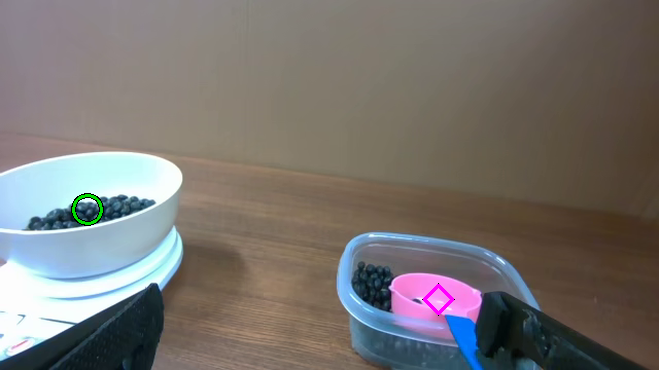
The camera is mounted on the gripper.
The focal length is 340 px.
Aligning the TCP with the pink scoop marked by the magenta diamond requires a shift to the right.
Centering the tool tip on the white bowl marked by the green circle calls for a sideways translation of twenty-five centimetres to the left.
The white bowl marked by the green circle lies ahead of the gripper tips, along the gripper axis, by twenty-three centimetres.
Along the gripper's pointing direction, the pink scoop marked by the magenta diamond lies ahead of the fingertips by seventeen centimetres.
